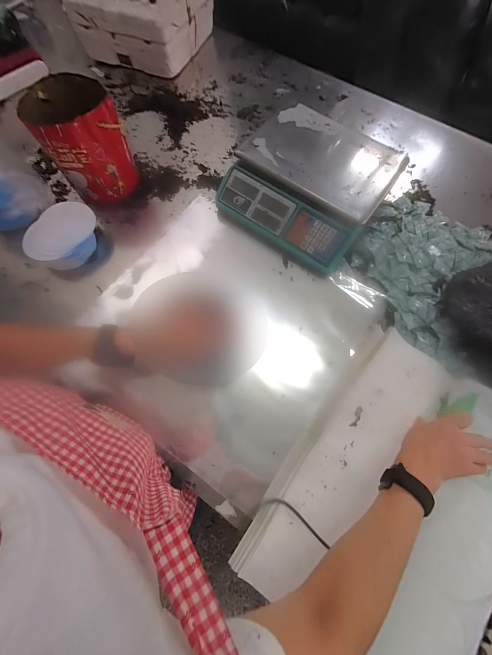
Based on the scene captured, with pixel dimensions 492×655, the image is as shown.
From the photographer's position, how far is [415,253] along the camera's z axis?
0.55 m

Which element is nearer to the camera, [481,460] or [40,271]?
[481,460]

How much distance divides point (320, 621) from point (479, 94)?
1.76 m

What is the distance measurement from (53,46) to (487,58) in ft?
5.32

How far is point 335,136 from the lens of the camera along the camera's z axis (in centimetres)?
56.1

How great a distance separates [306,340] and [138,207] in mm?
525

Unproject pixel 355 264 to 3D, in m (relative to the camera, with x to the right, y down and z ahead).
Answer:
(0.254, -0.146, 0.576)

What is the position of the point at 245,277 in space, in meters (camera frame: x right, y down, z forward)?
(0.000, -0.115, 0.567)

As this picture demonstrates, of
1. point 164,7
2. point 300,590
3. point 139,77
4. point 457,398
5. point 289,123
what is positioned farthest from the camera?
point 139,77

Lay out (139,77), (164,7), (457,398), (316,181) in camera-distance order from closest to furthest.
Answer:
(457,398)
(316,181)
(164,7)
(139,77)

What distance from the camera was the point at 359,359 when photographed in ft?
1.61

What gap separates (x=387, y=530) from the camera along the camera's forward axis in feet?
0.92

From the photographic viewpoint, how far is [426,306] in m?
0.53

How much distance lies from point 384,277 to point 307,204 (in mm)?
238

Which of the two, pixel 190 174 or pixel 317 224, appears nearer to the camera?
pixel 317 224

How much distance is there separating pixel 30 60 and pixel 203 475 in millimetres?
1204

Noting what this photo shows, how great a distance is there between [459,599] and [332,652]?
28.0 cm

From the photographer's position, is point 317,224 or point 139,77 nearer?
point 317,224

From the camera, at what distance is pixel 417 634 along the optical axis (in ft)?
1.06

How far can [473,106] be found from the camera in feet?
3.57

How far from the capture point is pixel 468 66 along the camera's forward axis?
3.298ft

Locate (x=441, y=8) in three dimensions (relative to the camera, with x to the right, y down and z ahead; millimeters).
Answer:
(692, -1133, 879)

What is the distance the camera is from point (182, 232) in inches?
23.29
